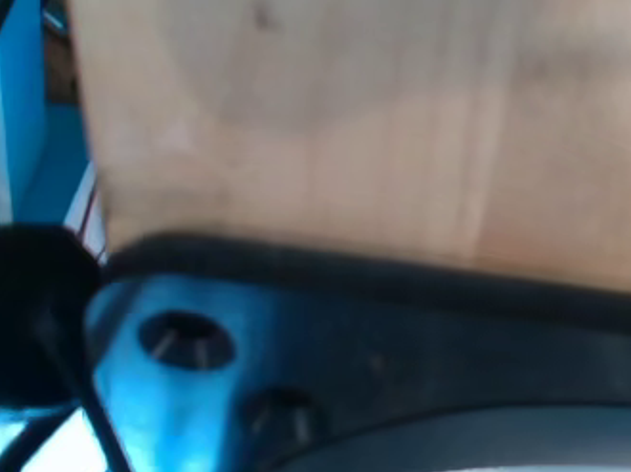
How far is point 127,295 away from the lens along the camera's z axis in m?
0.13

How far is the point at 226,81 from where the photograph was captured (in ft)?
0.36

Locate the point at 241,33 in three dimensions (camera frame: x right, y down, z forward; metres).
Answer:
(-0.007, -0.019, 0.107)

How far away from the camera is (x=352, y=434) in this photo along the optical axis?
14.3 centimetres

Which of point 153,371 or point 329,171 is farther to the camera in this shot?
point 153,371

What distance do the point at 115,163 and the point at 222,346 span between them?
0.087 ft

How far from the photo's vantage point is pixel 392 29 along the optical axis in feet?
0.34

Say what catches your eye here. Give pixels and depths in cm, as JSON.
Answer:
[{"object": "wooden board", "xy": [503, 14], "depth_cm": 10.1}]

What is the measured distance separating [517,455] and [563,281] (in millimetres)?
21

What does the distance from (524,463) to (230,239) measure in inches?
1.65

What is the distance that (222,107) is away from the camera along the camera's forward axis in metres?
0.11

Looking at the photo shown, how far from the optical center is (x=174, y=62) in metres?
0.11

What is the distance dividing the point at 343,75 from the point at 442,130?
0.01 meters

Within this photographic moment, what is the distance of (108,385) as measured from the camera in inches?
5.70

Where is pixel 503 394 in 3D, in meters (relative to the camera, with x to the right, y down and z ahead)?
(0.022, 0.019, 0.135)

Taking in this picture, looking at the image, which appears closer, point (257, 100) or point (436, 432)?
point (257, 100)

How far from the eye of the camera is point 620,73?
104 millimetres
